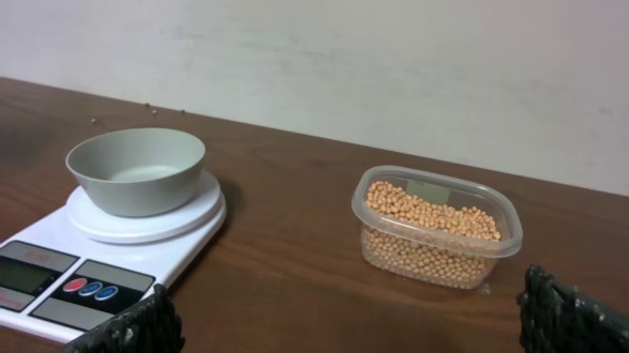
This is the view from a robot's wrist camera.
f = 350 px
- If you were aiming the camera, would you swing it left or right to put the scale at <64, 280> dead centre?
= left
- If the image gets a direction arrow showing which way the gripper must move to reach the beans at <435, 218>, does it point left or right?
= right
